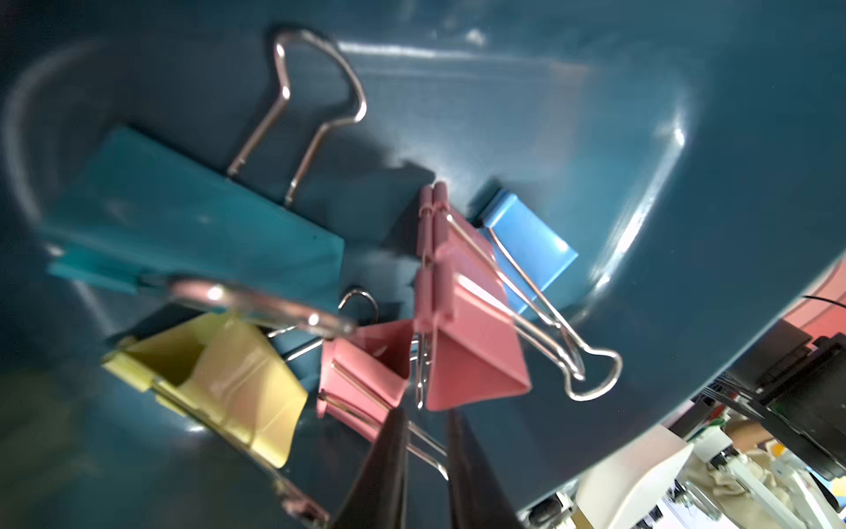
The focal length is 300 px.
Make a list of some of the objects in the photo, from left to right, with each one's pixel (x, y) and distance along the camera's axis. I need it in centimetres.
- blue binder clip: [139, 208]; 5.6 cm
- yellow binder clip: [221, 368]; 8.3 cm
- pink binder clip: [377, 356]; 11.0 cm
- blue binder clip: [516, 233]; 10.8 cm

